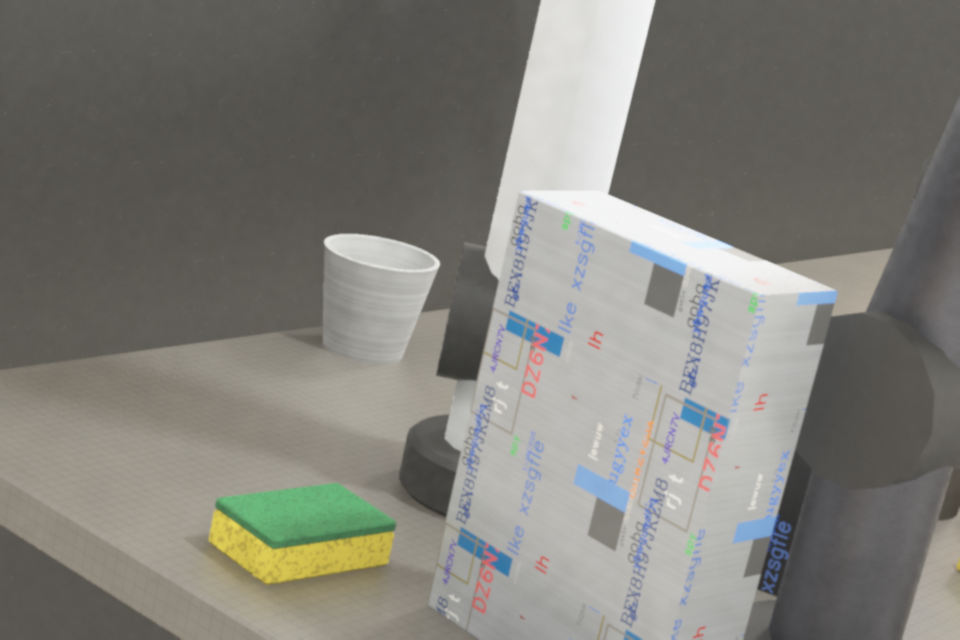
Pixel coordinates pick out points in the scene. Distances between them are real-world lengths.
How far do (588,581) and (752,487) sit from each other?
0.10 m

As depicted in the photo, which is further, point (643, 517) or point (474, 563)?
point (474, 563)

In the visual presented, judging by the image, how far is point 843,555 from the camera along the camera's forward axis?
95.5cm

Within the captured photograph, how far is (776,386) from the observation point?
89.5cm

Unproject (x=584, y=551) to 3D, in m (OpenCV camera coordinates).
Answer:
(0.051, 0.113, 0.945)

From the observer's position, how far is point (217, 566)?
1.02 metres

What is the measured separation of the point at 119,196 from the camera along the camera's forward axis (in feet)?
4.70

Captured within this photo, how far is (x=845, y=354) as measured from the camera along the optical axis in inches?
36.61

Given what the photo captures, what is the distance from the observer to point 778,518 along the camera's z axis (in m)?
1.13

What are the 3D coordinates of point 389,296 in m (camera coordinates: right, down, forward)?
(-0.064, -0.017, 1.380)

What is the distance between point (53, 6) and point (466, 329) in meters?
0.41

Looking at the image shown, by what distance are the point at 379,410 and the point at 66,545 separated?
0.31 meters

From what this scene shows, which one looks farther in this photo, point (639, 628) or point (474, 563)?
point (474, 563)

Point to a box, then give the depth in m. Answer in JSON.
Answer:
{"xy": [626, 429], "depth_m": 0.922}

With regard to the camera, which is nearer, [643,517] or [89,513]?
[643,517]

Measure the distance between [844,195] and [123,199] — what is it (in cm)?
115.5

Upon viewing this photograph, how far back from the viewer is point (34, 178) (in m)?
1.36

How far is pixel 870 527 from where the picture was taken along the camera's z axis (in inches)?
37.34
